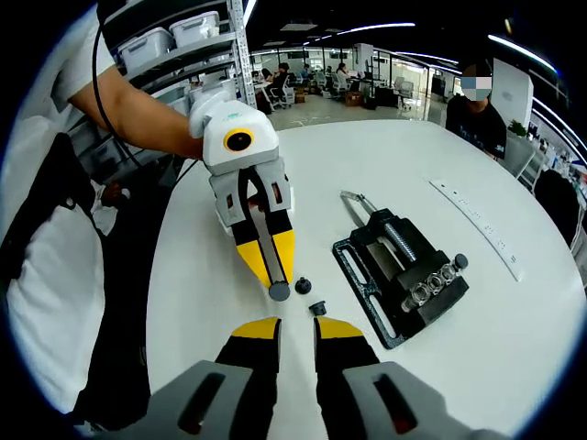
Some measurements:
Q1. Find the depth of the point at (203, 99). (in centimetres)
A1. 14.9 cm

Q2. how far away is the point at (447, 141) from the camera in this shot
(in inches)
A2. 21.2 in

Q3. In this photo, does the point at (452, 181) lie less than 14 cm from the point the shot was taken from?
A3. nope

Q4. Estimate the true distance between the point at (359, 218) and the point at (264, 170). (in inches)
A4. 6.6 in

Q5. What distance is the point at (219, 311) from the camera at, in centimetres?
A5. 20.5 cm

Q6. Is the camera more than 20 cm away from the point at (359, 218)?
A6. yep

